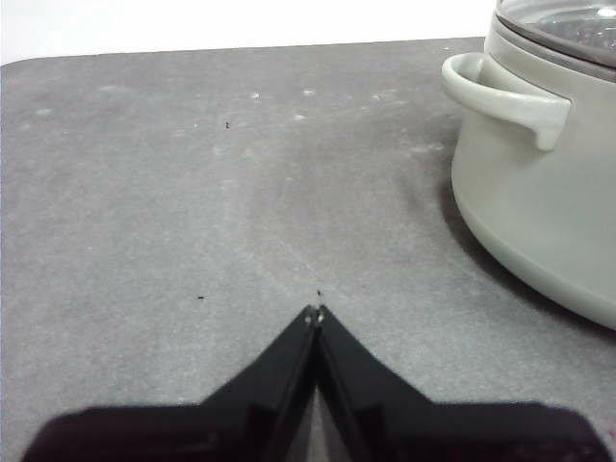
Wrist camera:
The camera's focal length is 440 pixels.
Along the viewing direction, how far away is the side handle near (506,97), in meters? Roughly is fine. Leave out the unit.
Answer:
0.19
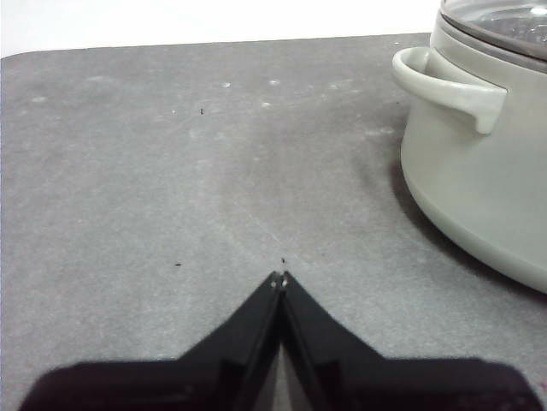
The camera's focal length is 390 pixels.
Along the viewing direction, how far away is the pot near (479,163), in meters? Roughly is fine. Leave out the unit.
Answer:
0.21
